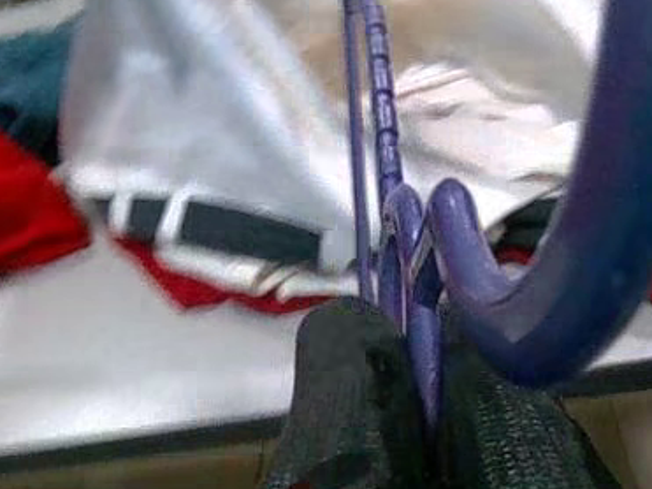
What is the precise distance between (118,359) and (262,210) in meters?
0.090

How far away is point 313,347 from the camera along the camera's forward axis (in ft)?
0.255

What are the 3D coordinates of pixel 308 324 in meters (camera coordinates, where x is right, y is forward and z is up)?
(-0.002, 0.083, -0.009)

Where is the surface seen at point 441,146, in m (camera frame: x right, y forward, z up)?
(0.049, 0.301, 0.041)

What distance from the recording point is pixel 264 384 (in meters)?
0.275

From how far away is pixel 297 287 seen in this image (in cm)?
29.1

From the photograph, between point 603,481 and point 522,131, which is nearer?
point 603,481

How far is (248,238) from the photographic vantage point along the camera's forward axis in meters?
0.299

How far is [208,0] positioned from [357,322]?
0.231 metres

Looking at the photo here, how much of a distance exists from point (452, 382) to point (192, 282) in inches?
10.56

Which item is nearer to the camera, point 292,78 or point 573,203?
point 573,203

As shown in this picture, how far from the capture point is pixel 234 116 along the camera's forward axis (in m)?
0.298

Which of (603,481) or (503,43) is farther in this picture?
(503,43)

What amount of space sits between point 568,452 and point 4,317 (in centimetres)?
34.5

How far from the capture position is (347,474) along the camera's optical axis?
0.192 feet

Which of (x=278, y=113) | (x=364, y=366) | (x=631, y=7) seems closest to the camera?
(x=631, y=7)

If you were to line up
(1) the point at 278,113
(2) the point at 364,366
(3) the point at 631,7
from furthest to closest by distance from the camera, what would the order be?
1. (1) the point at 278,113
2. (2) the point at 364,366
3. (3) the point at 631,7

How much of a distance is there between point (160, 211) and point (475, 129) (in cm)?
14.2

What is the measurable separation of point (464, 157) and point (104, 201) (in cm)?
17.4

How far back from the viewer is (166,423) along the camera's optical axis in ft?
0.891

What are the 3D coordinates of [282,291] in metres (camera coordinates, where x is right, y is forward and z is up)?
(-0.018, 0.294, -0.019)

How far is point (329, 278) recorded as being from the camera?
0.288 meters

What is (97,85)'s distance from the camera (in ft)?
1.100
